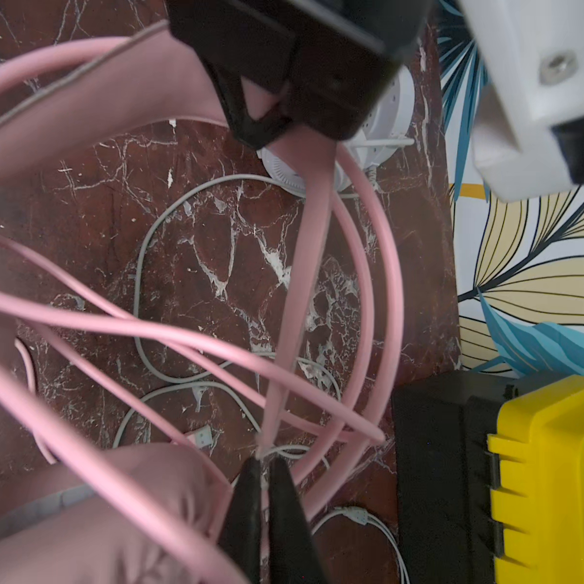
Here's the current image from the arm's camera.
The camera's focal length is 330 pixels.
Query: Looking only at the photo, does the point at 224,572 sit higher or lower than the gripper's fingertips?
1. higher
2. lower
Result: 2
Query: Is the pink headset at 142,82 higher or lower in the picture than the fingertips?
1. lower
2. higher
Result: 2
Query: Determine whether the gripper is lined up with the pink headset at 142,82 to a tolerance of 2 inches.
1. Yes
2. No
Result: 2
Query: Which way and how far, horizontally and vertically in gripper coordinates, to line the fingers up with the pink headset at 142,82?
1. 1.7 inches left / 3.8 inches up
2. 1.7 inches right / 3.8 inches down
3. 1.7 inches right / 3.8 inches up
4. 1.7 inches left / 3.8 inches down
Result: 1
